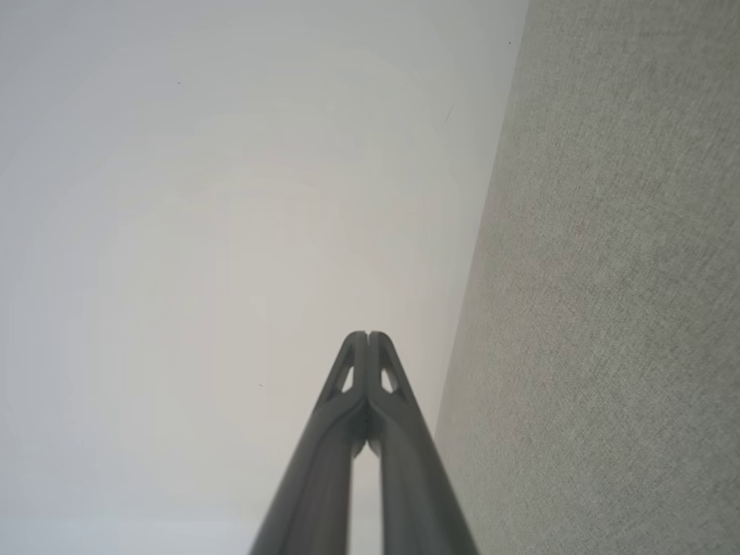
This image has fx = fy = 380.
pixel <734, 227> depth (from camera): 125mm
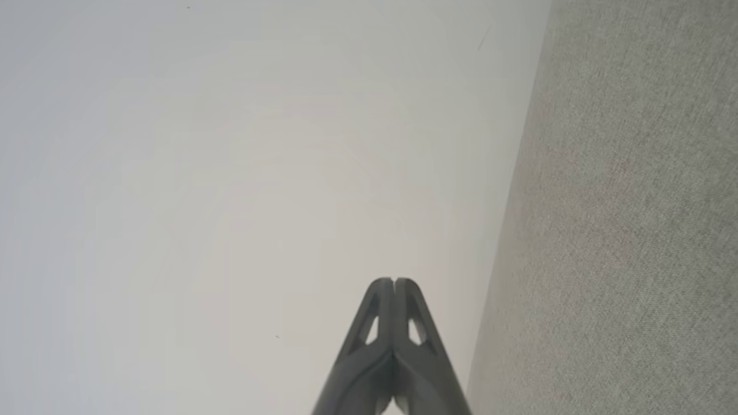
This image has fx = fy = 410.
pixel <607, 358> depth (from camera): 213mm
